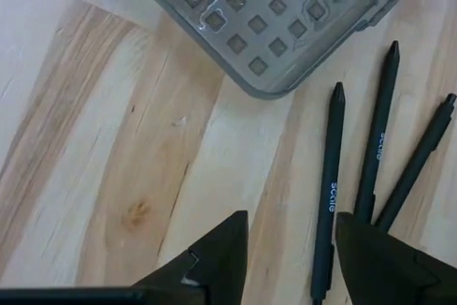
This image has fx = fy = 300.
Before approaching the grey gridded lid, the arm must first move 0.8 centimeters to the left and 6.9 centimeters up.
Distance from the claw tips to the dark pen at pixel x=323, y=246 is estimated at 9.2 centimeters.
The forward offset of the grey gridded lid from the gripper's fingertips along the tool axis is 9.8 centimeters.
